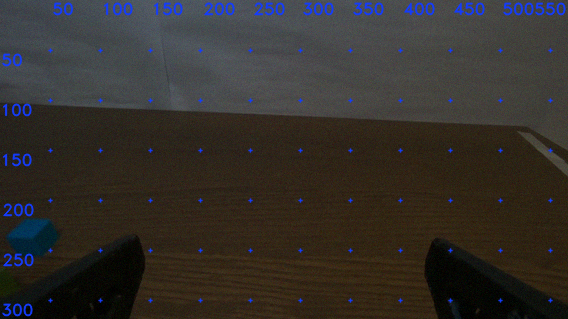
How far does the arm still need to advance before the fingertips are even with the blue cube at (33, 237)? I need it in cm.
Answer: 14.1
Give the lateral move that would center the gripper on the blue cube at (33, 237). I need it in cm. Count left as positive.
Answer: +25.3
